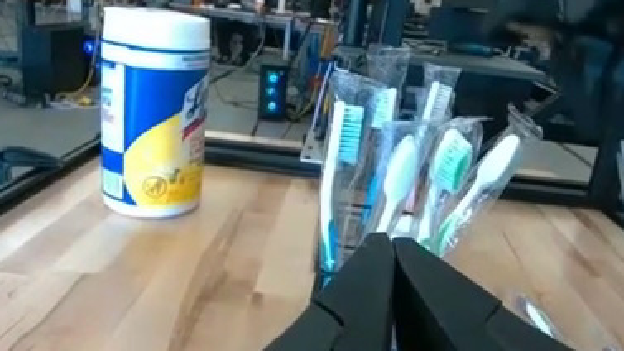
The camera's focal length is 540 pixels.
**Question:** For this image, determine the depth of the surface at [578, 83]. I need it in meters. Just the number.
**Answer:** 0.410

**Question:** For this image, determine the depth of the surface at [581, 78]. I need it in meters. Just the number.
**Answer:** 0.408

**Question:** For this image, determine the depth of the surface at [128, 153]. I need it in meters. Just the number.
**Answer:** 0.532

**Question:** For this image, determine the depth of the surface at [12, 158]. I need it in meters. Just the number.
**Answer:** 0.595

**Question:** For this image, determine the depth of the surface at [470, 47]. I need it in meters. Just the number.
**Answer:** 1.166

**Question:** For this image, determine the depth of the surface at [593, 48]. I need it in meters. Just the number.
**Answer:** 0.400

